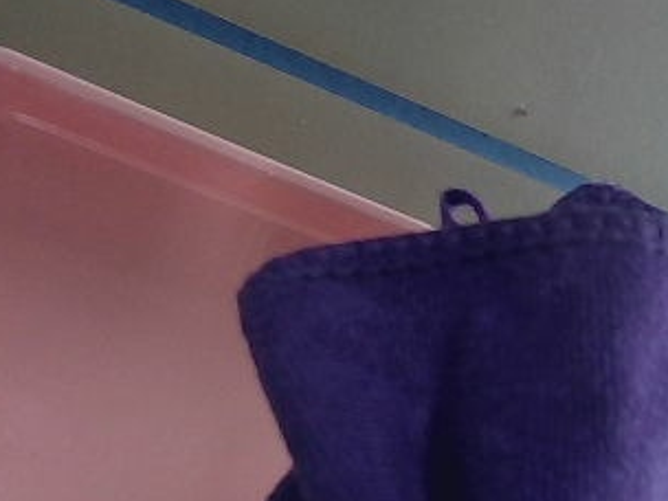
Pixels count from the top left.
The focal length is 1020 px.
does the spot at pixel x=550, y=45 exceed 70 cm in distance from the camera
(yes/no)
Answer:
no
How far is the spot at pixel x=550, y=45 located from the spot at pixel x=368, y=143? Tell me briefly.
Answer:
9.7 cm
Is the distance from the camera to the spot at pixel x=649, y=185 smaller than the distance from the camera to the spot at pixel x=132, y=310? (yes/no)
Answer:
no
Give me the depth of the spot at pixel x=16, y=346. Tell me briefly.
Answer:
38.0 cm, roughly.
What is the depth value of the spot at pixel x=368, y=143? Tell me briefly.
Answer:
Its depth is about 41.7 cm.
